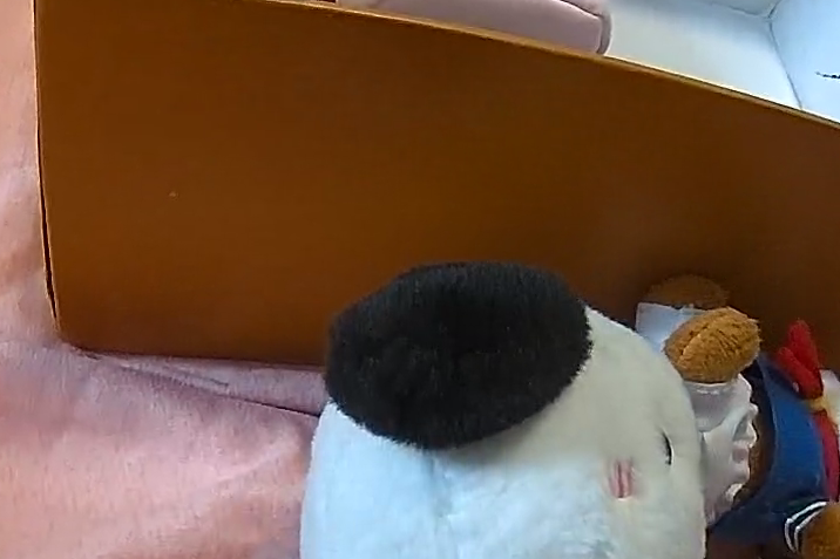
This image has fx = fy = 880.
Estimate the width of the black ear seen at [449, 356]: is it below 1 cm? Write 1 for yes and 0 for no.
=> 0
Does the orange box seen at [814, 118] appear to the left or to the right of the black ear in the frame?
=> Right
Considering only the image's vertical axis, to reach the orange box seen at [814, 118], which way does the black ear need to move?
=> Up
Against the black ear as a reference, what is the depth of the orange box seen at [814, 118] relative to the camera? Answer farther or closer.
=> Farther
